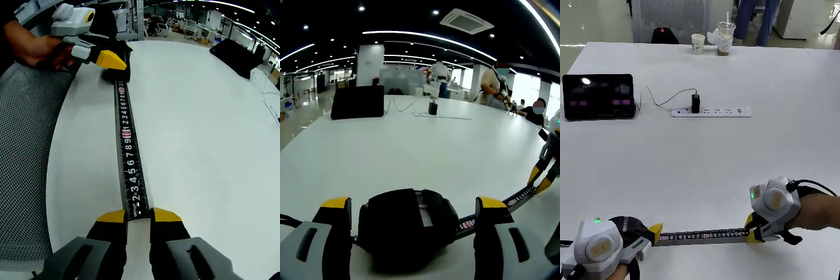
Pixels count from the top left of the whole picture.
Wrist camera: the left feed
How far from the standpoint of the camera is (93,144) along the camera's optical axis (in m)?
0.166

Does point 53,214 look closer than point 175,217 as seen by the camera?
No

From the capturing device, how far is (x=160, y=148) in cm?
16.1

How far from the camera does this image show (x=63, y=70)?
254 millimetres

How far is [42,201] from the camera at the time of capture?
0.426ft

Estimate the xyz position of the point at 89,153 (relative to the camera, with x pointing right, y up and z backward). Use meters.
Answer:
(-0.069, -0.017, -0.160)

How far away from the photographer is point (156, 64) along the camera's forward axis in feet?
0.911

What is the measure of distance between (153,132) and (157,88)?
10.4cm

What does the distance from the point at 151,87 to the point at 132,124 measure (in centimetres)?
10.3

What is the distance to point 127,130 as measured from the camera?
16.2 cm

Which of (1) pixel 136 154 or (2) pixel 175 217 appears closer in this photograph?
(2) pixel 175 217

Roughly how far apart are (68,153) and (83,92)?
0.141m

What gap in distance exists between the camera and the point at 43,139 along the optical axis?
0.182 m

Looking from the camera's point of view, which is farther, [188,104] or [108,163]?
[188,104]

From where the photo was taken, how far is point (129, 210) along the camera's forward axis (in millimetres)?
100

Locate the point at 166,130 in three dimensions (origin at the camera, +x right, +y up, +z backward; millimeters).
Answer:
(38, 14, -175)

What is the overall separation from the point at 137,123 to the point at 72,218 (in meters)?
0.161
